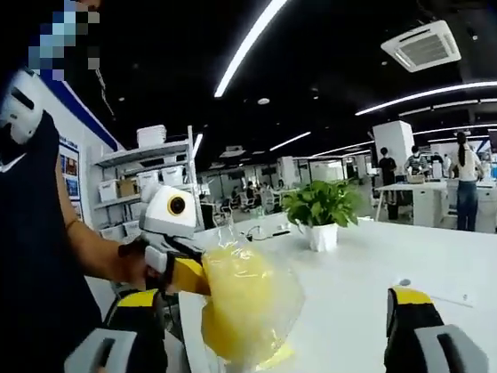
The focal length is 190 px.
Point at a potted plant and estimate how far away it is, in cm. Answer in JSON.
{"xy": [322, 206], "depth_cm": 77.0}
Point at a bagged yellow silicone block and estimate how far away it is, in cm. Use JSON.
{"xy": [251, 312], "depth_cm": 10.4}
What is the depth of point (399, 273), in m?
0.494
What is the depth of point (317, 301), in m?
0.478
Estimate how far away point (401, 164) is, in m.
4.152
